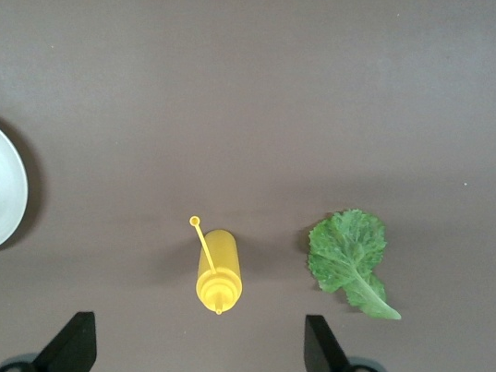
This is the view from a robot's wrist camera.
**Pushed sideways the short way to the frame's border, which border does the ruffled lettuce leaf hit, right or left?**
right

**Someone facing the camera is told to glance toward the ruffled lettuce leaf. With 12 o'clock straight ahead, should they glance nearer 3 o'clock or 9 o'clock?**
9 o'clock

